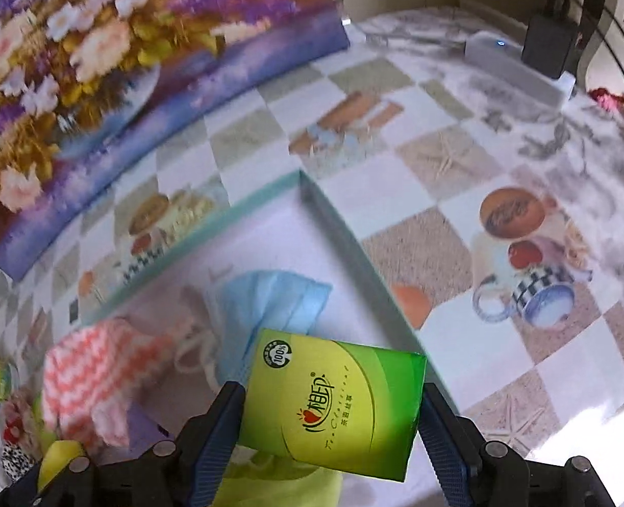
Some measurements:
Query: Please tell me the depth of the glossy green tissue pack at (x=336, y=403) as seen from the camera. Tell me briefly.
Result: Approximately 95 millimeters.
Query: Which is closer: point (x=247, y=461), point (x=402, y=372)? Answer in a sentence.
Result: Point (x=402, y=372) is closer.
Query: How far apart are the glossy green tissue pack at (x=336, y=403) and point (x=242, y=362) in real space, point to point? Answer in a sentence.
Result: The distance is about 73 millimeters.
